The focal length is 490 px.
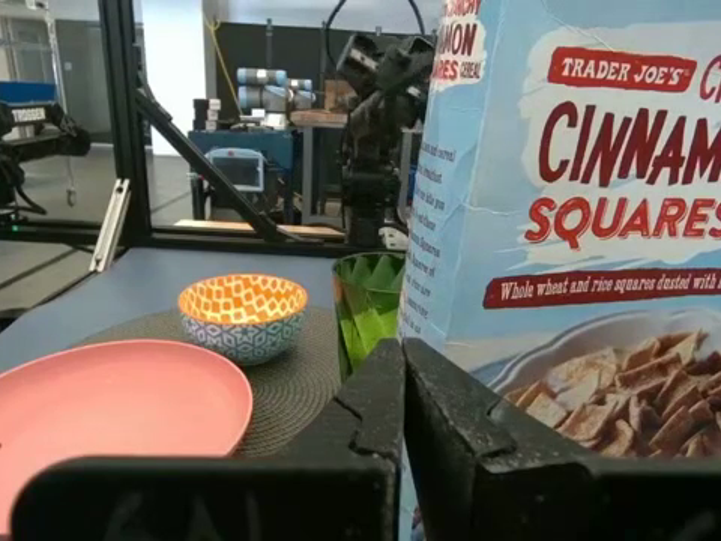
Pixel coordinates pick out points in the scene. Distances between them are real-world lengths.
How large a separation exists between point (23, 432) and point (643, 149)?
39.6 centimetres

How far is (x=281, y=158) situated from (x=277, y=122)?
21.1 centimetres

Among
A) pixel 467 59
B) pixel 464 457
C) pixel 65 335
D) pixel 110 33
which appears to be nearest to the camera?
pixel 464 457

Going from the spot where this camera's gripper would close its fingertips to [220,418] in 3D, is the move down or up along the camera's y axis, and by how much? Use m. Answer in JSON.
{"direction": "down", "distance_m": 0.087}

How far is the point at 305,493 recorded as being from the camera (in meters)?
0.034

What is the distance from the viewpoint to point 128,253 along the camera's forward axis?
2.348ft

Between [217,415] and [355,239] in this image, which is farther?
[355,239]

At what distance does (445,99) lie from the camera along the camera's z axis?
15.1cm

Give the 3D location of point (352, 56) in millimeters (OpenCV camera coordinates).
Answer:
(-10, -239, 541)

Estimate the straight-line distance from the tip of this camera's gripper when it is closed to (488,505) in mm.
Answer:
55

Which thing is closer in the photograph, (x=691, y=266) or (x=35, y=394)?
(x=691, y=266)

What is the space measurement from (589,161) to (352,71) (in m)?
0.439

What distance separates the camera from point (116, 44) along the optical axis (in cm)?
65.3

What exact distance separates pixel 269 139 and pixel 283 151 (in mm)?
100

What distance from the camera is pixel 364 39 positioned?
1.806ft

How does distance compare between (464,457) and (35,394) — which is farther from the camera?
(35,394)

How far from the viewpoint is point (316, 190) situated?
2.878 m

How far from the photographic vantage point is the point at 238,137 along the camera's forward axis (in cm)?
271.9

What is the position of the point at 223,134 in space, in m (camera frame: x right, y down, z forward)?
(-0.780, -0.769, 2.720)

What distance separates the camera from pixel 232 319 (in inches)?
18.44

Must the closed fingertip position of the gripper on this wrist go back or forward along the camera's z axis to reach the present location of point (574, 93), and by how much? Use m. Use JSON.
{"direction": "forward", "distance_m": 0.039}

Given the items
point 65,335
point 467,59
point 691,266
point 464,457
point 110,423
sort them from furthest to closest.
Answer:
point 65,335
point 110,423
point 691,266
point 467,59
point 464,457

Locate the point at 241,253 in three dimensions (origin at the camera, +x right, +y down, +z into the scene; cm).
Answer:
(-18.5, -2.7, 74.5)

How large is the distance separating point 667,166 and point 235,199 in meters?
0.650

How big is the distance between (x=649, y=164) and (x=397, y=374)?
13.0 cm

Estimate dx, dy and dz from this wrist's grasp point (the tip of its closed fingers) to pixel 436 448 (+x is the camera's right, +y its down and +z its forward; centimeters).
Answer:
(0.4, 0.8, -3.4)

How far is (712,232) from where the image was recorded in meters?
0.176
